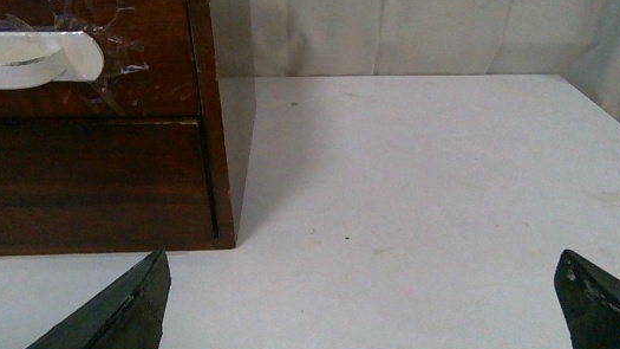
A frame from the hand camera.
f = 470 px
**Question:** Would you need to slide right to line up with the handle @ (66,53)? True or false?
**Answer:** False.

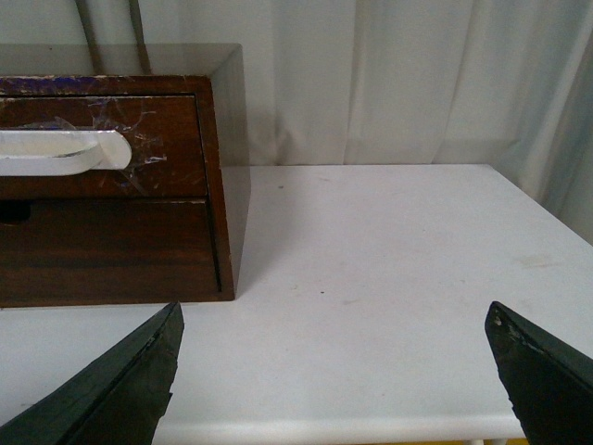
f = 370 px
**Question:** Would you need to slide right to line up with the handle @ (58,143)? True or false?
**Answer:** False.

